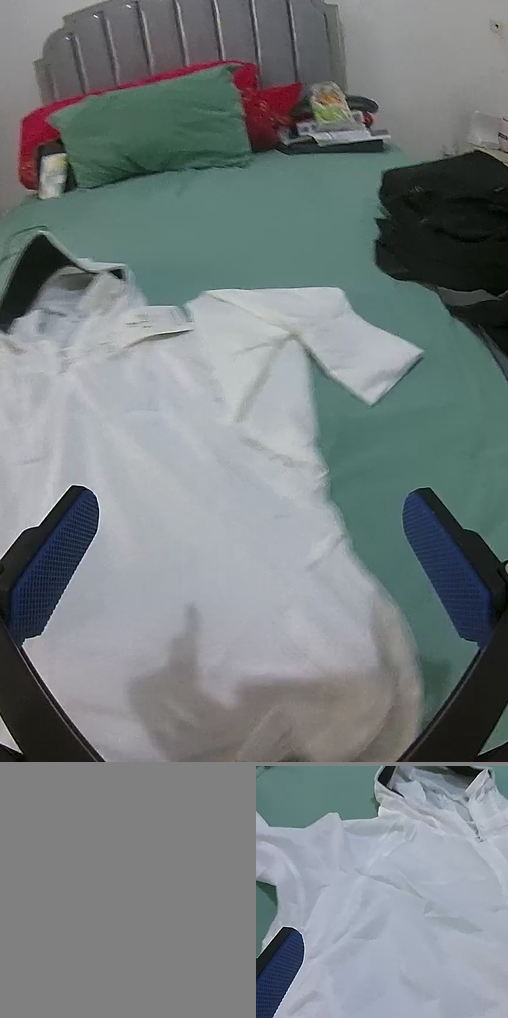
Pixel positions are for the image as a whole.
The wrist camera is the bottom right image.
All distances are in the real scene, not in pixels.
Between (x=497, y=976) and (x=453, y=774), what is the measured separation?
1.159 ft

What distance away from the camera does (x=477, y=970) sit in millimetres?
238

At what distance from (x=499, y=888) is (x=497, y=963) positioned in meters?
0.10

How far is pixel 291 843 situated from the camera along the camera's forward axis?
0.33 metres

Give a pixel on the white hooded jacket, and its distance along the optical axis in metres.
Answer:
(422, 896), 0.290 metres

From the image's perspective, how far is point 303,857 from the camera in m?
0.32

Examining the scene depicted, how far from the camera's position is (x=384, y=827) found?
0.35 m

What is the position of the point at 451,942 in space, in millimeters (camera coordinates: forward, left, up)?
(257, -63, -48)

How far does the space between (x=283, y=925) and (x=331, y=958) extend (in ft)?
0.19

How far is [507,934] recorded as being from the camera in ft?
0.86

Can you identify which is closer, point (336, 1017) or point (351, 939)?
point (336, 1017)

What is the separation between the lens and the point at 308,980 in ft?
0.73

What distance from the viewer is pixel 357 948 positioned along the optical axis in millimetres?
248

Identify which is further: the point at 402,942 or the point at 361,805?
the point at 361,805

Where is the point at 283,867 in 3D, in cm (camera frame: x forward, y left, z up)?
(30.3, 10.9, 2.4)

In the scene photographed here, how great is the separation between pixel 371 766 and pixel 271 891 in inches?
12.40

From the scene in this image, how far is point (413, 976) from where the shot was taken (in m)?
0.24

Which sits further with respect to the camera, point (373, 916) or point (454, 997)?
point (373, 916)
